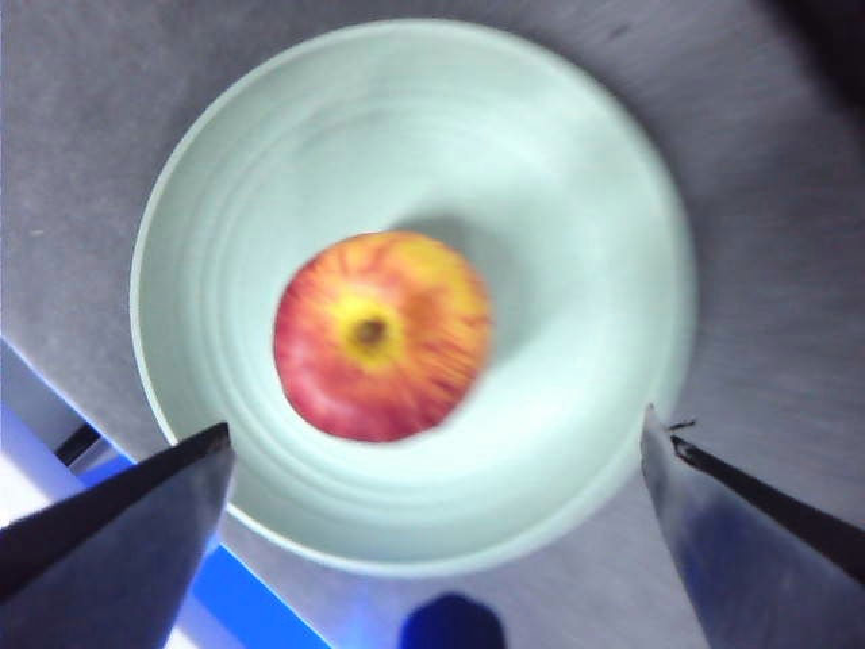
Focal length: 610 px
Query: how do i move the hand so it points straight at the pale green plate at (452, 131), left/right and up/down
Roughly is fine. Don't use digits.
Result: right zero centimetres, then up six centimetres
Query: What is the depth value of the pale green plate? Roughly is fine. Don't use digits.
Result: twenty-three centimetres
